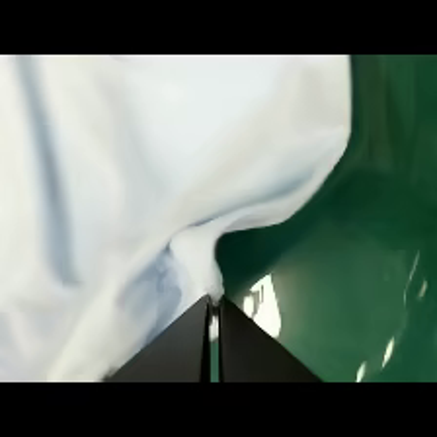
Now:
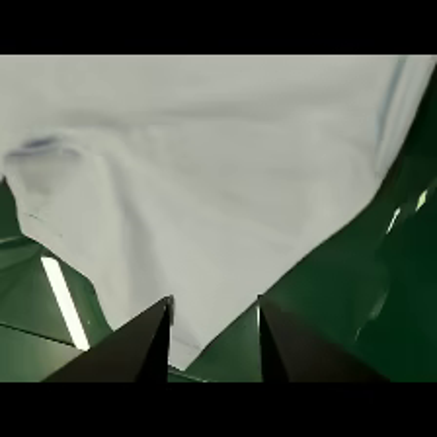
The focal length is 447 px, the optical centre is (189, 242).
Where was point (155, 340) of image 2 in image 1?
on the gripper
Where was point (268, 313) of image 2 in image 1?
on the gripper
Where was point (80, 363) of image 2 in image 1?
on the gripper
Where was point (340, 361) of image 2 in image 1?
on the gripper
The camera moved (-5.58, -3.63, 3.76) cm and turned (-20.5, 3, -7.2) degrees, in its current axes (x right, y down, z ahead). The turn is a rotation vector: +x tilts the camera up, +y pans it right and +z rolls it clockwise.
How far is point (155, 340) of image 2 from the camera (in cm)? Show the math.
Same point in image 1: it moves with the camera, so can't triangulate
Depth by eye ≈ 13.5 cm
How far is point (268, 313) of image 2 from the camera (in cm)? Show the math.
Same point in image 1: it moves with the camera, so can't triangulate
Depth by eye ≈ 15.1 cm
